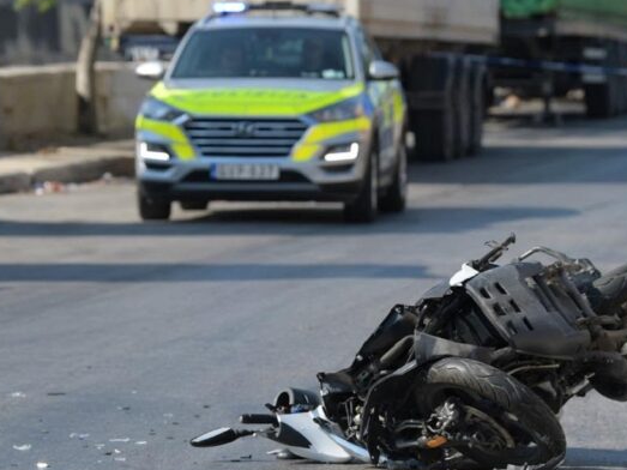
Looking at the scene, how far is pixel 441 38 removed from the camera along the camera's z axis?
2079 inches

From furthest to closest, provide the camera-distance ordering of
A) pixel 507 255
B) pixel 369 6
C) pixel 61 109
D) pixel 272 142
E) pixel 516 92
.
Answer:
pixel 516 92, pixel 61 109, pixel 369 6, pixel 272 142, pixel 507 255

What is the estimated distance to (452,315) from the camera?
13.7 m

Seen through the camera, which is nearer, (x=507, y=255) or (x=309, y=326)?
(x=309, y=326)

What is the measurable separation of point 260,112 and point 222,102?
0.42 m

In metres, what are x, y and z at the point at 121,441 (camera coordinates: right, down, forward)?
(-0.72, 0.78, 15.14)

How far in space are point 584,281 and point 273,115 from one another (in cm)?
1964

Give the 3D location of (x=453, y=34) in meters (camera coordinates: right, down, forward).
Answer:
(1.88, -2.70, 53.96)

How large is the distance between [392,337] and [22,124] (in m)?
37.5

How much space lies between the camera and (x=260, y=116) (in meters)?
33.7

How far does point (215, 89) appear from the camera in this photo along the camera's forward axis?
34.5 m

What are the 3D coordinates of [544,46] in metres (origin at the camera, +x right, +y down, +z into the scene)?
(3.83, -3.13, 66.59)

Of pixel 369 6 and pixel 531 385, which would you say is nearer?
pixel 531 385

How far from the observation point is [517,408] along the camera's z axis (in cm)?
1299

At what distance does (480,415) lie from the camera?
13188 millimetres

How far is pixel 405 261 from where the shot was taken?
92.3 ft

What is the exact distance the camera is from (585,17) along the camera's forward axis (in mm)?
68158

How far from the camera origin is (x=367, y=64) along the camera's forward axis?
36446 mm

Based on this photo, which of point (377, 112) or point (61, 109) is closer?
point (377, 112)

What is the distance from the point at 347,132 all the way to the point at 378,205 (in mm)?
3349

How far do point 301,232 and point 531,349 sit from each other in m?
20.0

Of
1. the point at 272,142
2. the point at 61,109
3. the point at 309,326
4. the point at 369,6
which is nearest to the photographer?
the point at 309,326

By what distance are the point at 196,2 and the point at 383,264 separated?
18.2 m
